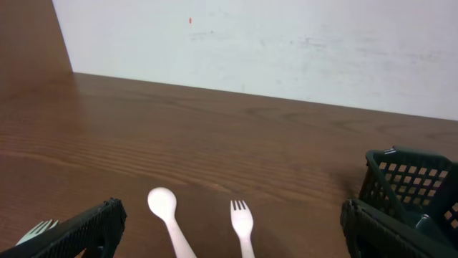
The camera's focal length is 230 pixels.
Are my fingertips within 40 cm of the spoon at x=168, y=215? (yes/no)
Yes.
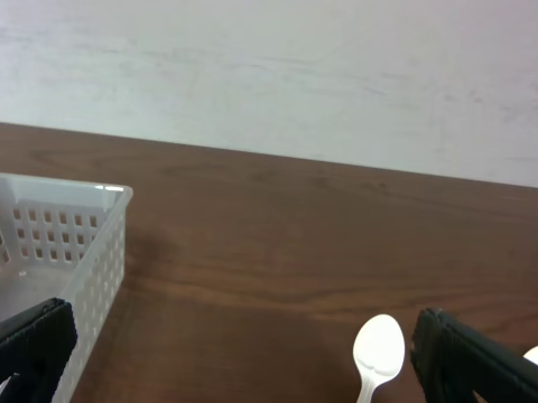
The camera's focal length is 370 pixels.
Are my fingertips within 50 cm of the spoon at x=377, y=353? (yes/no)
Yes.
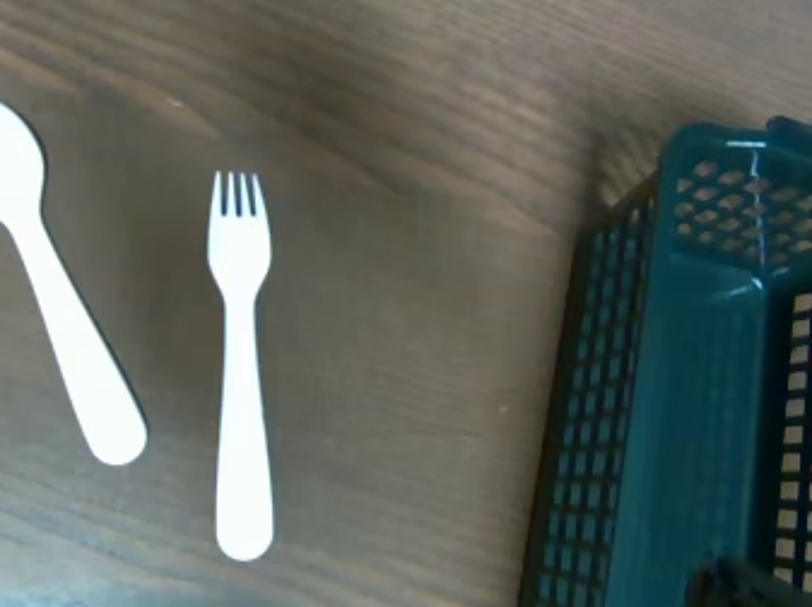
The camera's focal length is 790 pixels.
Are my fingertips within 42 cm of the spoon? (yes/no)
Yes.
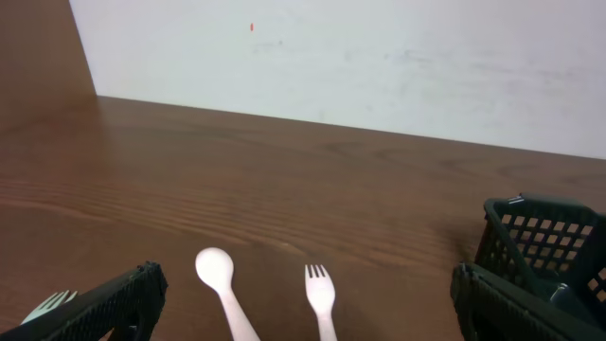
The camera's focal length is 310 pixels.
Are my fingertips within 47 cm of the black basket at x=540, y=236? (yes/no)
Yes.
